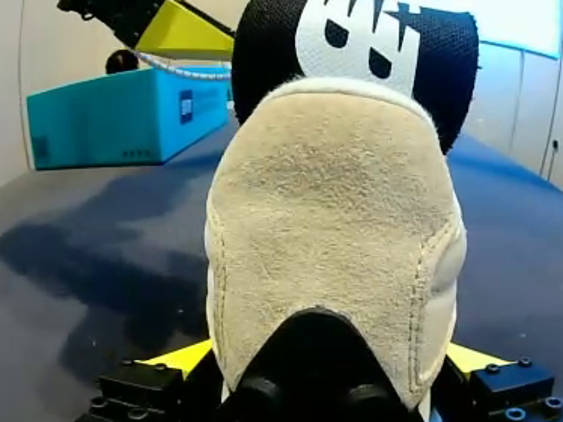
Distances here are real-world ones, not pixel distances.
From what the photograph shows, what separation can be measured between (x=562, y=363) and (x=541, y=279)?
91 millimetres

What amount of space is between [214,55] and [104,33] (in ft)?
8.955

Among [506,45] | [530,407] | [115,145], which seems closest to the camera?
[530,407]

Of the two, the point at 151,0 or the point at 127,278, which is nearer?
the point at 151,0

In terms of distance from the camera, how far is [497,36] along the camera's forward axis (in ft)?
3.844

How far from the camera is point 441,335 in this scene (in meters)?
0.063

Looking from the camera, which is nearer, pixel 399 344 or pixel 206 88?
pixel 399 344

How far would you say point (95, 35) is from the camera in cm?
189.9

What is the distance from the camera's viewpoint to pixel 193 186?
1.182 feet

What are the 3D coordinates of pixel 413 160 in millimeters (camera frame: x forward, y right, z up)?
(54, 24, 9)

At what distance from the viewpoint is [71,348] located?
13.7cm

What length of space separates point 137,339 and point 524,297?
24.5 cm

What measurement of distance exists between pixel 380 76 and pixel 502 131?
7.597 feet

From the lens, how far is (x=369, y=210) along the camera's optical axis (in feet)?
0.187

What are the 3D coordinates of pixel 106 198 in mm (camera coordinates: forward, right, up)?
(332, -206, 16)

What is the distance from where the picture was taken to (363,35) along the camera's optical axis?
5.9 centimetres

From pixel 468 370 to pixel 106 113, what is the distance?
504mm

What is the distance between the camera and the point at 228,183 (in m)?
0.064

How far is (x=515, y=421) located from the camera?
42 millimetres

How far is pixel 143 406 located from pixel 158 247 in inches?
7.40

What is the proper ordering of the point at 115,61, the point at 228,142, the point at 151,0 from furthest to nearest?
the point at 115,61 → the point at 228,142 → the point at 151,0

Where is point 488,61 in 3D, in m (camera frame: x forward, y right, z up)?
(1.640, 1.347, 1.045)
